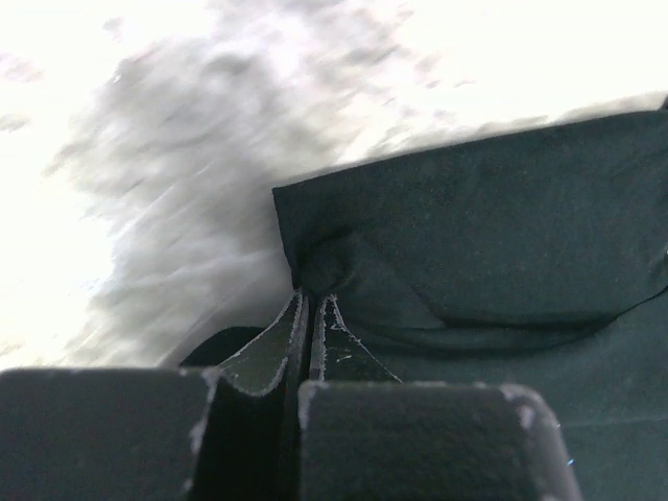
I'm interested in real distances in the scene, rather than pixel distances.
The estimated distance from pixel column 444, row 121 to pixel column 279, row 132 is 0.06 metres.
The depth of pixel column 273, row 201 is 0.14 metres.
The camera depth at pixel column 201, row 175 is 0.13 metres.
From the look of it, pixel column 279, row 132 is 0.13 metres from the camera.
Seen from the camera, of pixel column 156, row 25 and pixel column 403, row 368 the further one is pixel column 403, row 368.
The nearer to the camera, of pixel column 444, row 121 and pixel column 244, row 41, is pixel column 244, row 41.
The actual distance between pixel column 403, row 368 and pixel column 244, row 41 is close to 0.14 metres.
